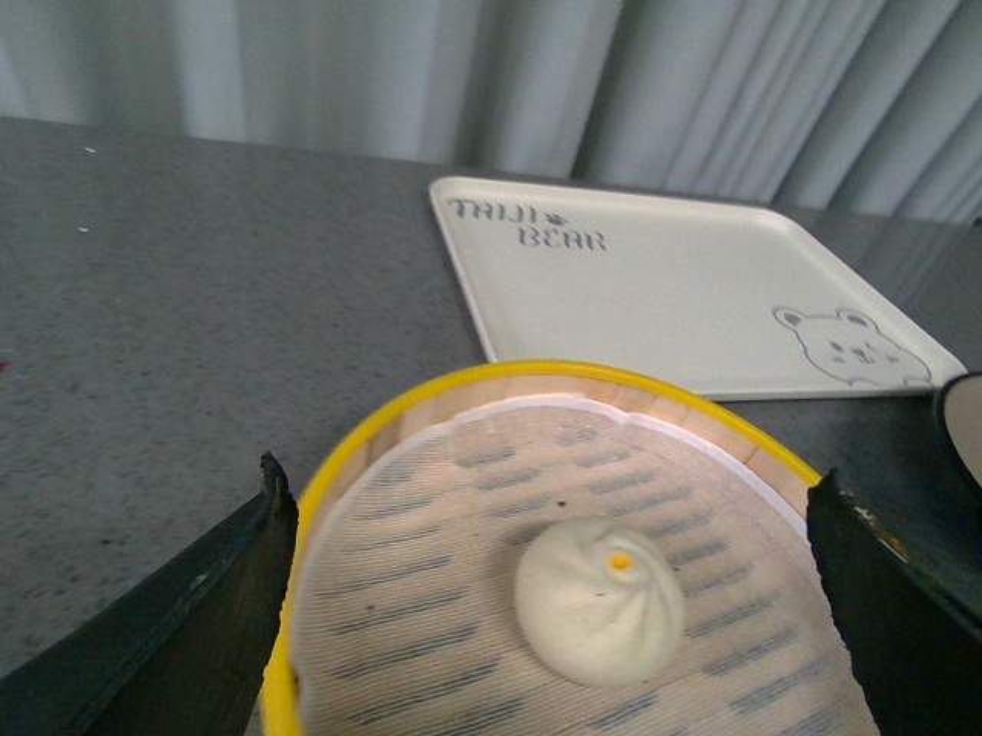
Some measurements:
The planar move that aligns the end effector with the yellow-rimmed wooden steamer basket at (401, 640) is 3.8 cm to the left and 10.5 cm down.
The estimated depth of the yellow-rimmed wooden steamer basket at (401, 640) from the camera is 19.9 cm.
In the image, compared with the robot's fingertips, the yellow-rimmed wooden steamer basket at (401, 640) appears lower.
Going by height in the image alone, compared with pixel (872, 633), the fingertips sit higher.
